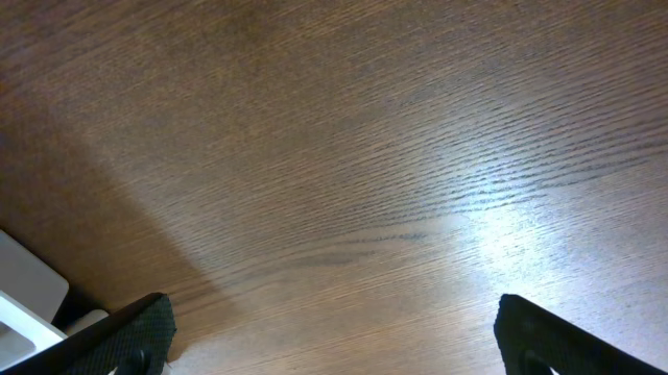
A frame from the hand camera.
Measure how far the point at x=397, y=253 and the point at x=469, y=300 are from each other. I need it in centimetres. 7.2 cm
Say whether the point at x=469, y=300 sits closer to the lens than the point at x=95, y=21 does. No
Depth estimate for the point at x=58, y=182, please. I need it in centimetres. 19.7 cm
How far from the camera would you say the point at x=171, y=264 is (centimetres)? 22.6 cm
